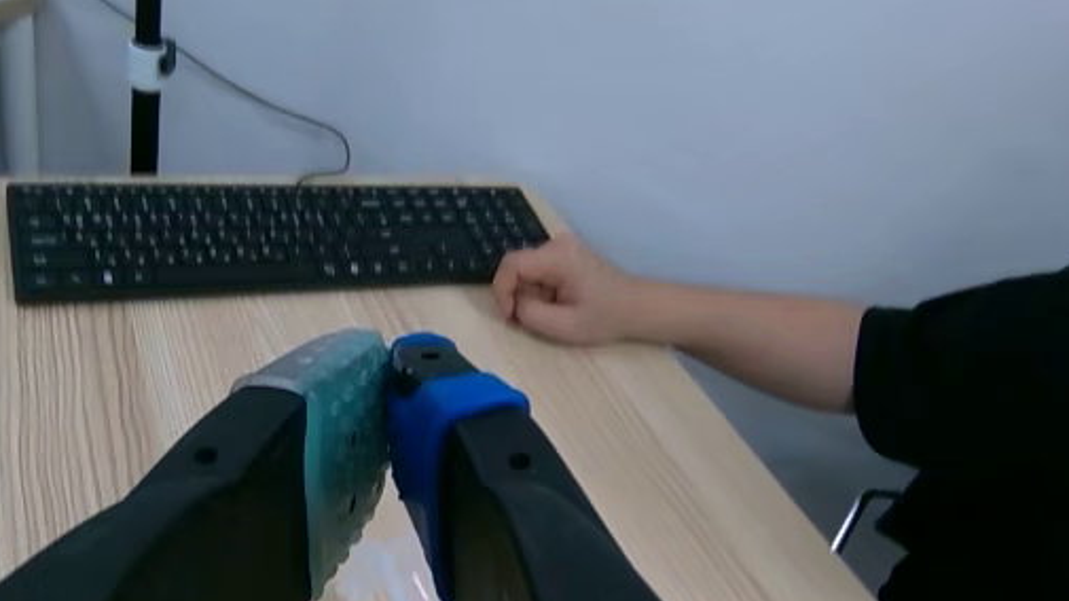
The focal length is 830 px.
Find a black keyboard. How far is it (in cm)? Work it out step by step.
Location: (265, 233)
Endpoints: (12, 244), (543, 224)
Apparent size = sqrt((543 - 12)**2 + (244 - 224)**2) = 531 px
Physical size ~ 40.7 cm
Depth = focal length * physical size / apparent size = 830 * 40.7 / 531 = 63.6 cm
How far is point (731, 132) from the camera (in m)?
0.727
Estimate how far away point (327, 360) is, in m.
0.115
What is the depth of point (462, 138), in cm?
80.1
